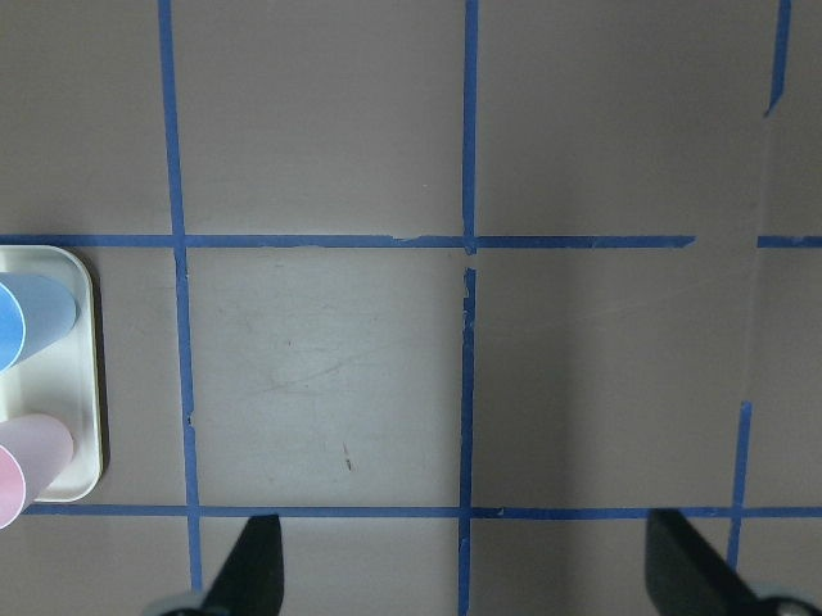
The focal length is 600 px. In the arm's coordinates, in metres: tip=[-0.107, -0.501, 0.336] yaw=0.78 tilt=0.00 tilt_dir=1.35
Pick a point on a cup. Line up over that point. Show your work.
Cup: at (35, 442)
Spot straight below the gripper: (430, 332)
Error right in the image ≈ -0.313 m
Error up in the image ≈ -0.070 m
Image right, in the arm's axes = (cos(yaw), sin(yaw)) = (cos(0.78), sin(0.78)) = (0.711, 0.703)
Image up, in the arm's axes = (-sin(yaw), cos(yaw)) = (-0.703, 0.711)
Move = error right × image right + error up × image up = -0.313 × (0.711, 0.703) + (-0.070) × (-0.703, 0.711) = (-0.173, -0.270) m
New position = tip + move = (-0.107, -0.501) + (-0.173, -0.270) = (-0.280, -0.771) m
Length of the move = √((-0.173)² + (-0.270)²) = 0.321 m
Already lined up (within 0.02 m)? 0.321 ≥ 0.02, so no
